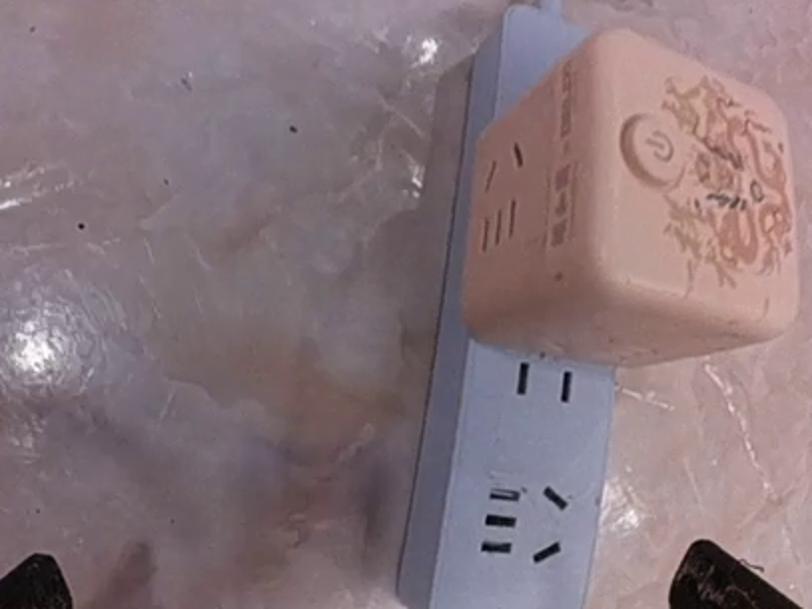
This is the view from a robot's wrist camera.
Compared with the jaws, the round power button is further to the right in the image.
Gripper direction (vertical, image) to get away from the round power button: down.
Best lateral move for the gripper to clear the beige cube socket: left.
